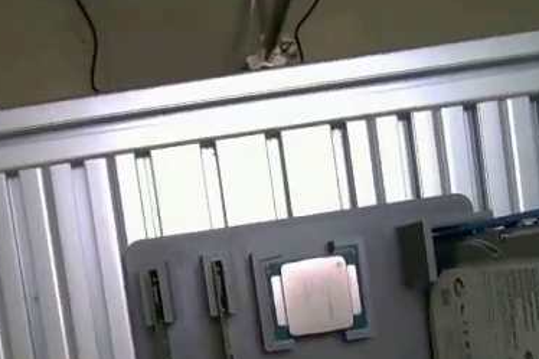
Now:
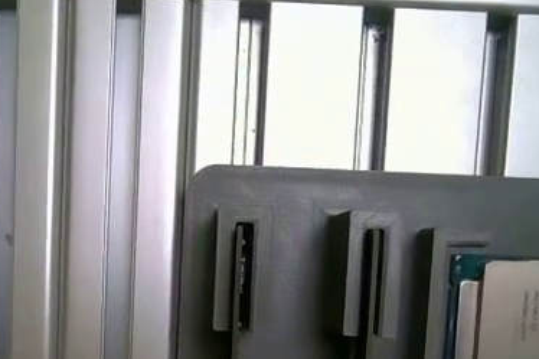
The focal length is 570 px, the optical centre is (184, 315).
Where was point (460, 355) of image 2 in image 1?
[279, 315]
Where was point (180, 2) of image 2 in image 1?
[103, 159]
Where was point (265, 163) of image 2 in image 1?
[163, 234]
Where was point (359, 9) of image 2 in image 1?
[197, 144]
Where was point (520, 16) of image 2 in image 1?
[282, 132]
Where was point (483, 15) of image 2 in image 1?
[262, 135]
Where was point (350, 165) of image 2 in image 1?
[208, 225]
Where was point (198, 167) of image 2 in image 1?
[129, 244]
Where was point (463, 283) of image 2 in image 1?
[272, 278]
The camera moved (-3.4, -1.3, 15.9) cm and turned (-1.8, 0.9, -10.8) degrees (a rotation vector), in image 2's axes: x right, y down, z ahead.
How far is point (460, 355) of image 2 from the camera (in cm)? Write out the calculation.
In image 1: (279, 315)
Lens distortion: small
Without the rotation = (279, 315) rotated by (1.8, -0.9, 10.8) degrees = (270, 314)
Disparity in x = 270 − 460 = -190 px
Pixels from centre = 270 − 184 = 86 px
Depth = (focal length × move right − pixels from centre × move ahead) / disparity = (570 × (-3.4) − 86 × 15.9) / (-190) = (-1938 − 1367.4) / (-190) = -3305.4 / (-190) = 17.4 cm
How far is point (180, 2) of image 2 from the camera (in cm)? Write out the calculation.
In image 1: (103, 159)
Lens distortion: small
Without the rotation = (103, 159) rotated by (1.8, -0.9, 10.8) degrees = (126, 126)
Disparity in y = 126 − 2 = 124 px
Pixels from centre = 126 − 315 = -189 px
Depth = (focal length × move down − pixels from centre × move ahead) / disparity = (570 × (-1.3) − (-189) × 15.9) / 124 = (-741 − (-3005.1)) / 124 = 2264.1 / 124 = 18.3 cm
